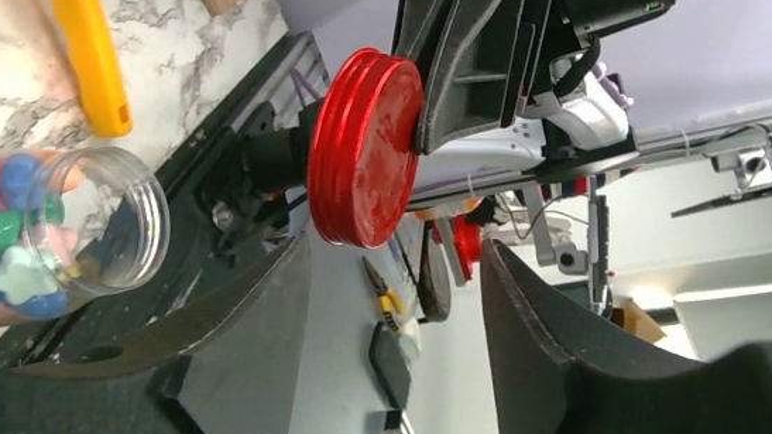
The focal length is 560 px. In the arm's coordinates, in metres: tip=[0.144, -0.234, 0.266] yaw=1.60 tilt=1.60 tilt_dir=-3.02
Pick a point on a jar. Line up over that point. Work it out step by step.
Jar: at (65, 229)
Where the gripper would land: left of the picture
Error right in the picture ≈ 0.013 m
Error up in the picture ≈ 0.059 m
Picture right, in the arm's axes = (cos(yaw), sin(yaw)) = (cos(1.60), sin(1.60)) = (-0.029, 1.000)
Picture up, in the arm's axes = (-sin(yaw), cos(yaw)) = (-1.000, -0.029)
Move = error right * picture right + error up * picture up = 0.013 * (-0.029, 1.000) + 0.059 * (-1.000, -0.029) = (-0.059, 0.011) m
Goal = tip + move = (0.144, -0.234) + (-0.059, 0.011) = (0.085, -0.223) m
Distance to move = sqrt((-0.059)^2 + 0.011^2) = 0.060 m
Lined up before moving (within 0.02 m)? 0.060 >= 0.02, so no
